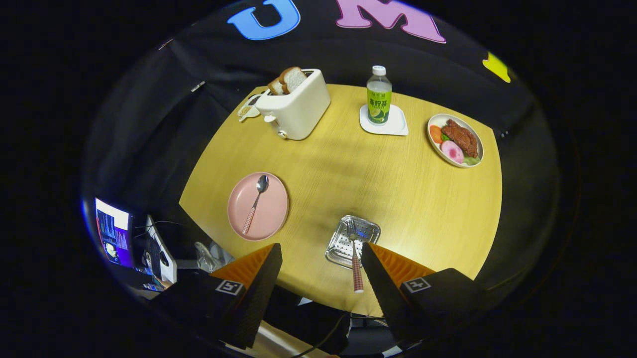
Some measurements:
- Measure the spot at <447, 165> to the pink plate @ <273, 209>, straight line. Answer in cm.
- My estimate is 48.4 cm.
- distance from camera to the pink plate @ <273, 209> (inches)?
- I'd say 16.1 in.
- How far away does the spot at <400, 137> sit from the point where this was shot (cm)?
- Somewhere near 39.8 cm.
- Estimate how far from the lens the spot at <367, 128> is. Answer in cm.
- Around 42.4 cm.
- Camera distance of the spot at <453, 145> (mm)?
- I'd say 327 mm.
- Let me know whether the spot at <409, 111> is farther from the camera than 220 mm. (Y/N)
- Y
